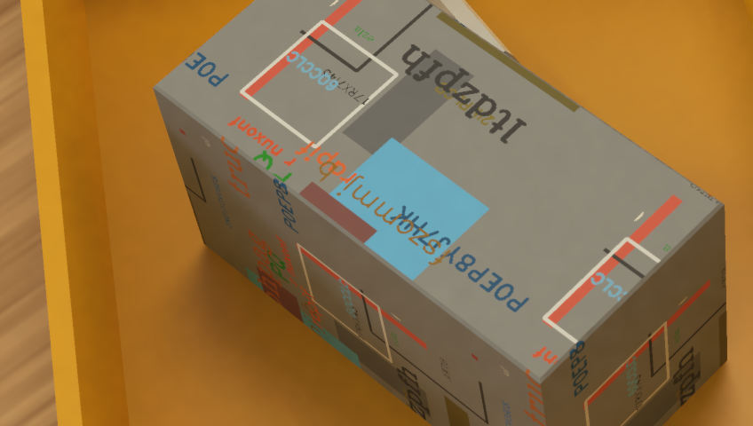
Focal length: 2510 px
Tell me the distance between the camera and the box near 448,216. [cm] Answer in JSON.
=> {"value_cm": 60.0}
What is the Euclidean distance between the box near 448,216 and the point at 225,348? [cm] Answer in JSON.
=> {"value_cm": 10.0}
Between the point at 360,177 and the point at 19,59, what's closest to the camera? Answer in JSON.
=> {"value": "point at 360,177"}
